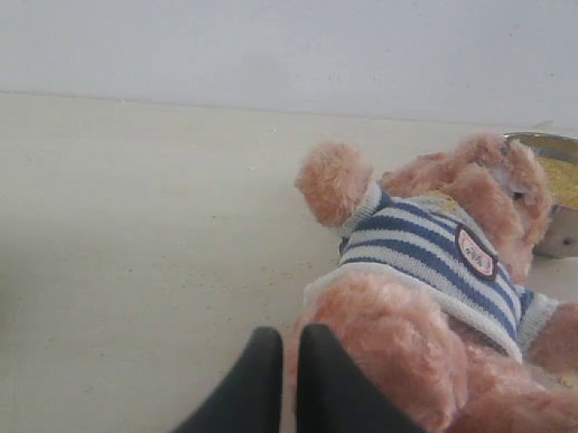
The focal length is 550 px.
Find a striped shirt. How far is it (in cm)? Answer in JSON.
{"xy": [422, 239], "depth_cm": 29.9}
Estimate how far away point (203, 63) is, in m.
0.641
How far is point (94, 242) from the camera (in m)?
0.436
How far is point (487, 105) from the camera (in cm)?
67.8
